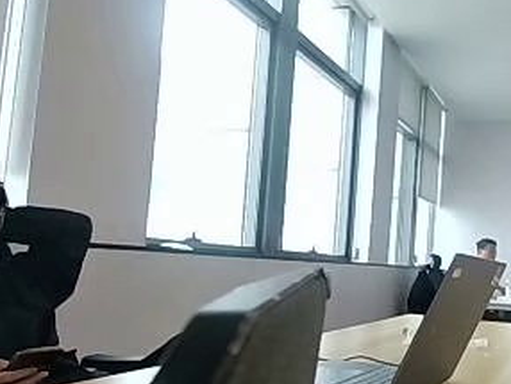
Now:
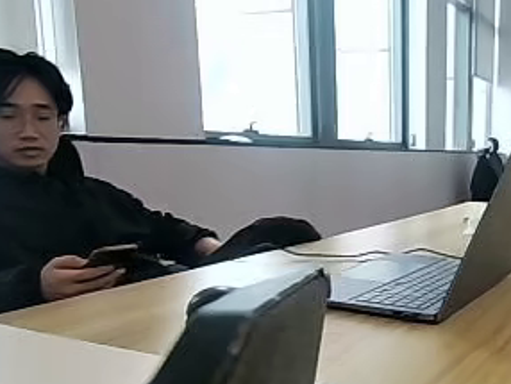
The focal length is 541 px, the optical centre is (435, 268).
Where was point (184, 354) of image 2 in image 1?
on the gripper
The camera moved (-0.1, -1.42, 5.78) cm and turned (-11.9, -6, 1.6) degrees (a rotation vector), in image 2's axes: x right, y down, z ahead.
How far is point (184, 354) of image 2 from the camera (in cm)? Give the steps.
Match in image 1: it moves with the camera, so can't triangulate
Estimated depth: about 6.5 cm
